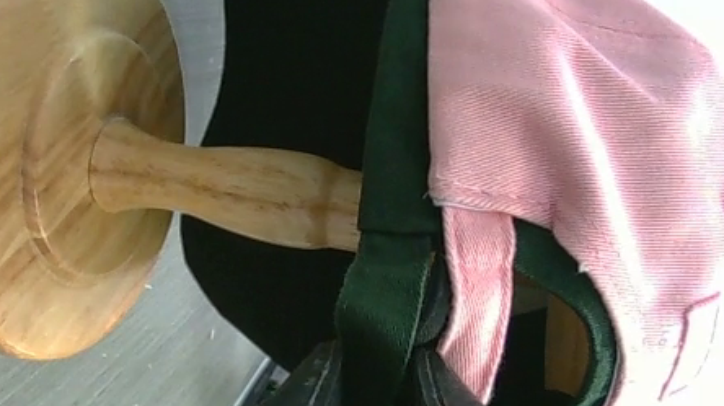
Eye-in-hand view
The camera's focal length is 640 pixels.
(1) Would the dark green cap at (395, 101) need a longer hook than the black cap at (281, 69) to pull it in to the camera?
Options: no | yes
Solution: no
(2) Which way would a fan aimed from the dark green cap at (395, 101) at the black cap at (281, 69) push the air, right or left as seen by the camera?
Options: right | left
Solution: left
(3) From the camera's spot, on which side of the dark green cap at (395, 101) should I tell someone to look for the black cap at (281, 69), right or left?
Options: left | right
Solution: left
